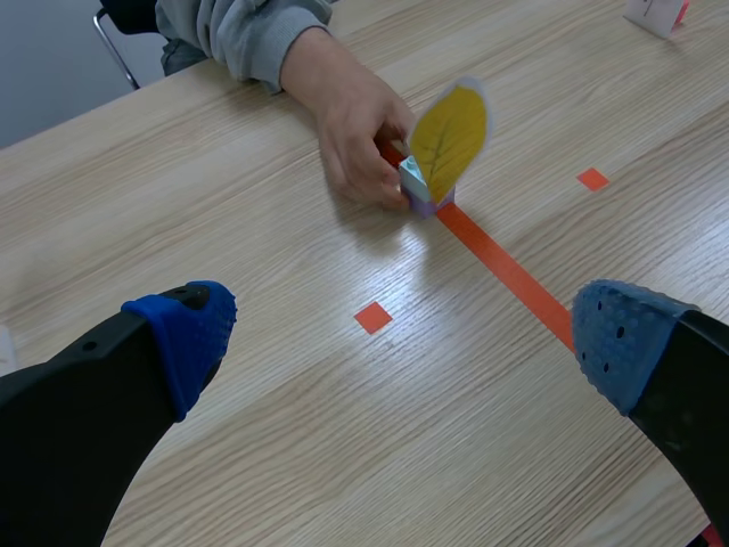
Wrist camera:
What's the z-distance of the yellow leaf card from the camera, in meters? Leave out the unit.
0.295
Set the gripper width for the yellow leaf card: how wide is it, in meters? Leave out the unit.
0.064
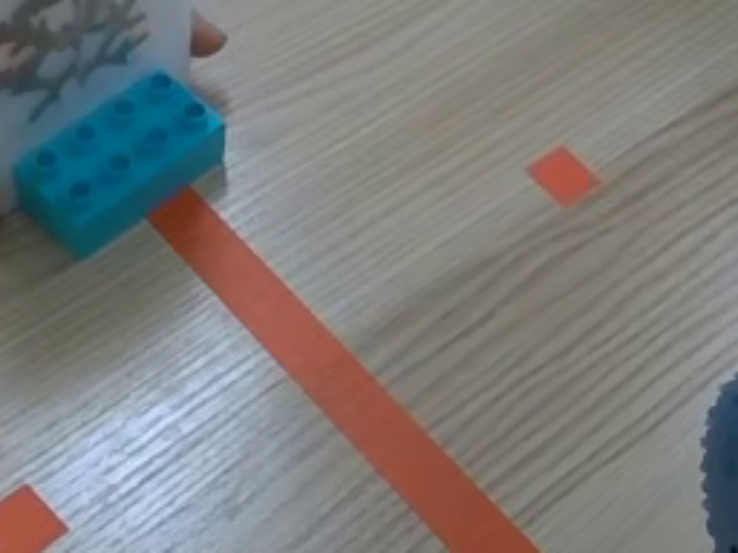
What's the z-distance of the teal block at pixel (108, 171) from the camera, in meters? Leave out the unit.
0.355
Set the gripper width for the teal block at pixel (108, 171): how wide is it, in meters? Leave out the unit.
0.037
